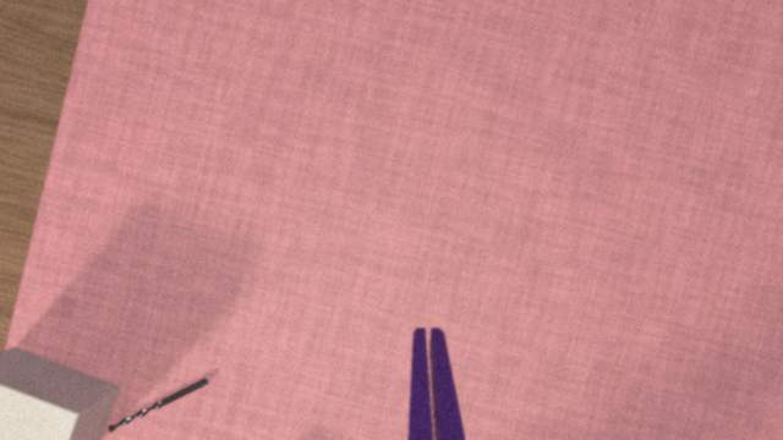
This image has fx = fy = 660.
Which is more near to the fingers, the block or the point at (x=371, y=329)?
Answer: the point at (x=371, y=329)
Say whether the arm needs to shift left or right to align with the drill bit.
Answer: left
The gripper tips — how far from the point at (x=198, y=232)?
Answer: around 20.4cm
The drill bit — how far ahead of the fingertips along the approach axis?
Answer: around 8.9cm
